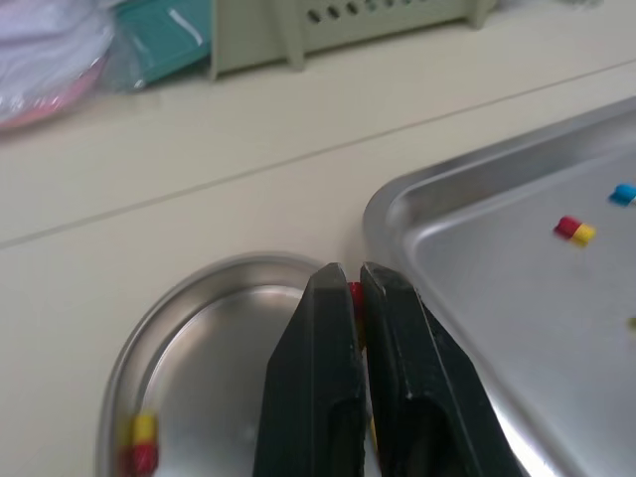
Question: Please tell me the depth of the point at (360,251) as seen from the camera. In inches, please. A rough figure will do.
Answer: 8

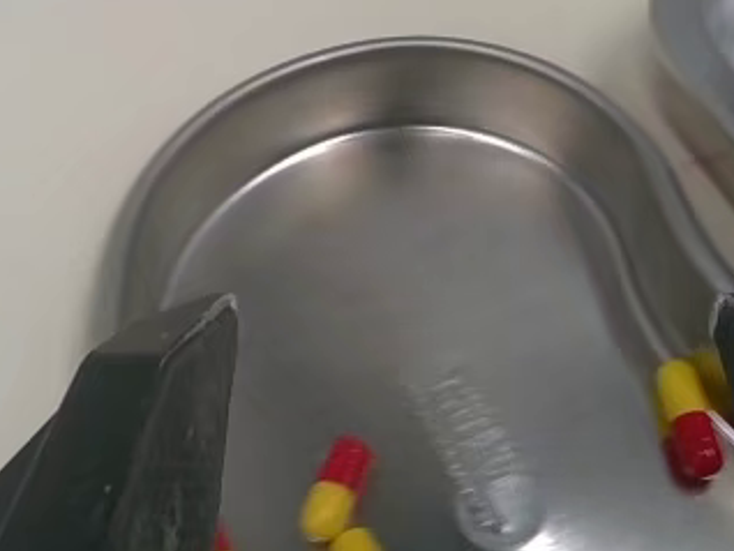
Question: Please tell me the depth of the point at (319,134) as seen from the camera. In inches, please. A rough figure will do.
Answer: 8

